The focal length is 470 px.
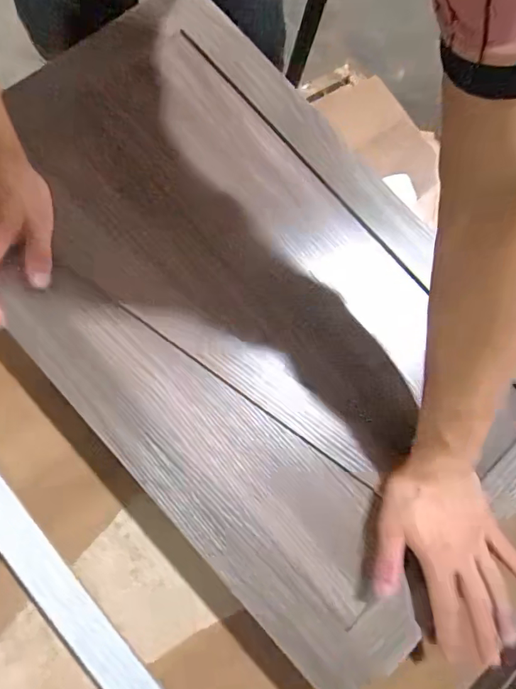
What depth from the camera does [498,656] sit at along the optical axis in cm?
42.4

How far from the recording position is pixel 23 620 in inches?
16.59

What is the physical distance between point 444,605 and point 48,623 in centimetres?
35.7

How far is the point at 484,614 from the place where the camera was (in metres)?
0.411

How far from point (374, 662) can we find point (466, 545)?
13.2cm

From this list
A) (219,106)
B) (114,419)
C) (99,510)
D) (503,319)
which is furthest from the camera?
(219,106)

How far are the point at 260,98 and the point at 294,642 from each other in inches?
21.44

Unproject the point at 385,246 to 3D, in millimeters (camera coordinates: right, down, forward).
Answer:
(131, -102, 500)

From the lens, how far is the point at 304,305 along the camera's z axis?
48.2 cm

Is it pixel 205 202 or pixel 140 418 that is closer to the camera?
pixel 140 418

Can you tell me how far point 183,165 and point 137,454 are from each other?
0.302 m

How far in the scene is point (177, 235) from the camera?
492 millimetres

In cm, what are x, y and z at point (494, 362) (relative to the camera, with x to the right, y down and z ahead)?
(15.7, 1.2, 32.6)

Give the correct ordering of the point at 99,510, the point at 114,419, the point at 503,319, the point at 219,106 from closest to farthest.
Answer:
the point at 503,319
the point at 114,419
the point at 99,510
the point at 219,106

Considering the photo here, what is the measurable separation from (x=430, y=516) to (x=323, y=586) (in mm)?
115

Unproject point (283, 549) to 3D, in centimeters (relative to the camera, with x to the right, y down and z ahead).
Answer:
(2.1, 18.9, 43.2)

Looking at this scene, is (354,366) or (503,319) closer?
(503,319)

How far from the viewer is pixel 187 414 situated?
0.433 m

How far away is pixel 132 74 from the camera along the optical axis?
19.36 inches

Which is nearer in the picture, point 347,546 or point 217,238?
point 347,546

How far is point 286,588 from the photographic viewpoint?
423 mm

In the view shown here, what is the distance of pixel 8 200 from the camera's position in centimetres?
39.0

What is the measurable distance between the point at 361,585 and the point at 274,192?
0.390 meters
